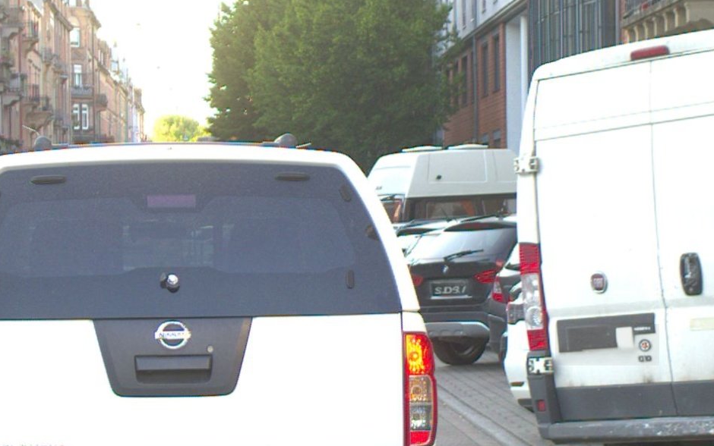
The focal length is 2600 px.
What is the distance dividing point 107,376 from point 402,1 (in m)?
71.7

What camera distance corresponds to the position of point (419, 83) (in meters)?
80.0

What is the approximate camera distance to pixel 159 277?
31.6ft

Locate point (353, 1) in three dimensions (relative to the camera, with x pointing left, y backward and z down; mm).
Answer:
(110, -79514, -6704)

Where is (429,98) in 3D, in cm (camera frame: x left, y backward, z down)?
(-222, -8017, -381)

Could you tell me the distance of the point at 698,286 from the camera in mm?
13830

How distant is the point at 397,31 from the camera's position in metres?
79.2

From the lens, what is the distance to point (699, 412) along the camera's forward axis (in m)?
13.9

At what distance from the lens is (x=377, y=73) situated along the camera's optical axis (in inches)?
3160

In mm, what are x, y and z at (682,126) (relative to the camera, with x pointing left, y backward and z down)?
(-1716, -13856, -507)

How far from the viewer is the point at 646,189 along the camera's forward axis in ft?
46.0

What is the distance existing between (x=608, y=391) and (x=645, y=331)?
41 cm

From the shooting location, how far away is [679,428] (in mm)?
13862

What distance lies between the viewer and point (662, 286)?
45.9 ft
